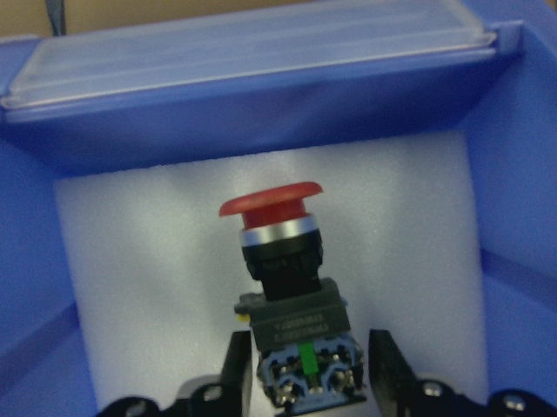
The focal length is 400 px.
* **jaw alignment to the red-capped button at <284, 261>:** Left: 1cm, then up: 4cm
